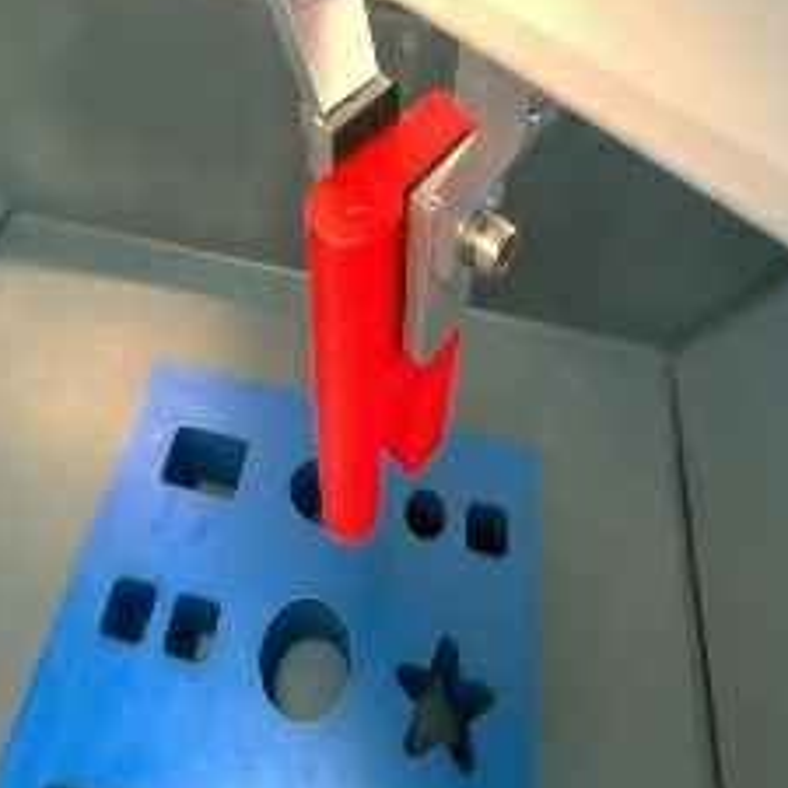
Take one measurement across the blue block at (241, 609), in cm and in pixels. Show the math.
True span ≈ 23.0 cm
Opposite edges: (61, 609), (534, 609)
Span in pixels = 534 − 61 = 473 px
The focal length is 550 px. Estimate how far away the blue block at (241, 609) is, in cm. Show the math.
Distance from the camera = focal length × true span ÷ span in pixels = 550 × 23.0 ÷ 473 = 26.7 cm
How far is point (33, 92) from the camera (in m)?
0.379
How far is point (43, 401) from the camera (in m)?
0.373
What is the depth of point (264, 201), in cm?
40.1
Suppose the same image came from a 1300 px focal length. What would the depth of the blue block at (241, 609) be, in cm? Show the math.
Distance from the camera = focal length × true span ÷ span in pixels = 1300 × 23.0 ÷ 473 = 63.2 cm
